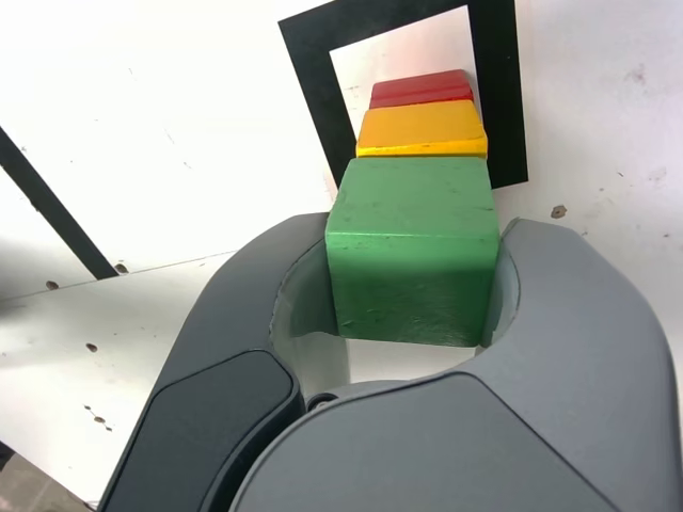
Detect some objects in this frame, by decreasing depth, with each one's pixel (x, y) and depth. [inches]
1. red block: [451, 84], 6.7 in
2. yellow block: [443, 127], 5.3 in

